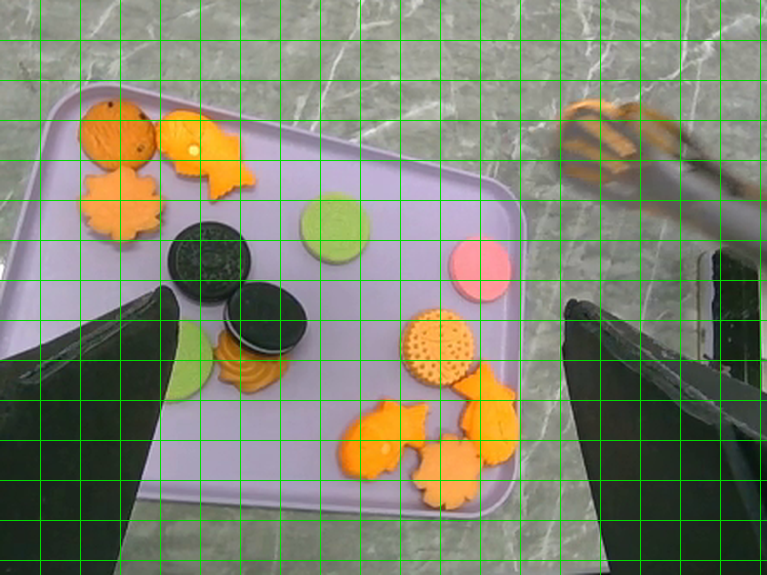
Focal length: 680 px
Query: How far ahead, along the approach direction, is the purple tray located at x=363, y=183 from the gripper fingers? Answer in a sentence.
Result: Along the gripper's pointing direction, the purple tray located at x=363, y=183 lies ahead of the fingertips by 0.224 m.
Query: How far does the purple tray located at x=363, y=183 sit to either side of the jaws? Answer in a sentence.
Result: The left/right gap between the gripper fingers and the purple tray located at x=363, y=183 measures 0.018 m left.
